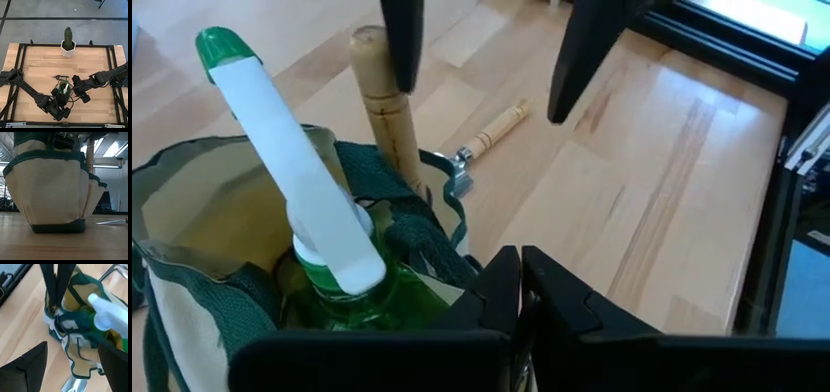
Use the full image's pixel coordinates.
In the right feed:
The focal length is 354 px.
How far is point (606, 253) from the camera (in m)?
0.294
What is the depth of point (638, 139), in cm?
35.7
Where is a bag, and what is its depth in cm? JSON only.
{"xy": [378, 169], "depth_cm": 14.0}
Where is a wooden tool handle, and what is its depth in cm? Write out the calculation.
Pixel: (382, 103)
Opposite edges: (369, 120), (408, 108)
Span in the image = √((408 - 369)² + (120 - 108)²) = 41 px
True span ≈ 1.5 cm
Distance from the camera = focal length × true span / span in the image = 354 × 1.5 / 41 = 13.0 cm
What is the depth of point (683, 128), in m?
0.370
